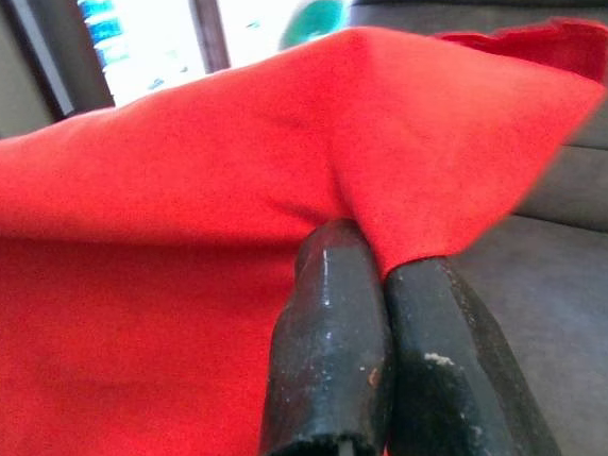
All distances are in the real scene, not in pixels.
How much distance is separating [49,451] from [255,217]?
4.54 inches

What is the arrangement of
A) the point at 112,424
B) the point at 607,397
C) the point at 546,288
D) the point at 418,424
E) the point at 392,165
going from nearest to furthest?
the point at 418,424, the point at 392,165, the point at 112,424, the point at 607,397, the point at 546,288

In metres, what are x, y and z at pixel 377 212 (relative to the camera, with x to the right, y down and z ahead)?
(0.013, -0.003, 0.077)

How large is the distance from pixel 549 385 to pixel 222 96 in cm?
45.7

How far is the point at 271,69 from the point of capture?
96 mm

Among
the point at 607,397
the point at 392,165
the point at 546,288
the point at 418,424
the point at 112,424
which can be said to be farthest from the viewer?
the point at 546,288

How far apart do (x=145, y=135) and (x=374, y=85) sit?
0.178 feet

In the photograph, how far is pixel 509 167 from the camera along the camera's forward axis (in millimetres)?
86

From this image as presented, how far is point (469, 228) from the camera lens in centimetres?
7.8

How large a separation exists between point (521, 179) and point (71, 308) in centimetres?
12.8

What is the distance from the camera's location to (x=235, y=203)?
0.319ft

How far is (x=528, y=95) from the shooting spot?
9.2cm

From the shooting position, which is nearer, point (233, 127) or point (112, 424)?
point (233, 127)

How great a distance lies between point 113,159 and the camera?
0.10 metres

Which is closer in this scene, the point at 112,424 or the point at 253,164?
the point at 253,164

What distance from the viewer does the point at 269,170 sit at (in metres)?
0.10

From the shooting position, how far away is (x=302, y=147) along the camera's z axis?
0.10 meters

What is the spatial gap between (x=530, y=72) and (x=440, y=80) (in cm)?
2.4

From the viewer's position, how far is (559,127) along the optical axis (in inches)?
3.61

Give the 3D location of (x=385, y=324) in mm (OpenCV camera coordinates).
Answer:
(12, 14, 61)

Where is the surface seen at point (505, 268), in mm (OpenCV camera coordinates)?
(265, 53, 565)

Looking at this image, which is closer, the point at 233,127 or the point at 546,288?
the point at 233,127
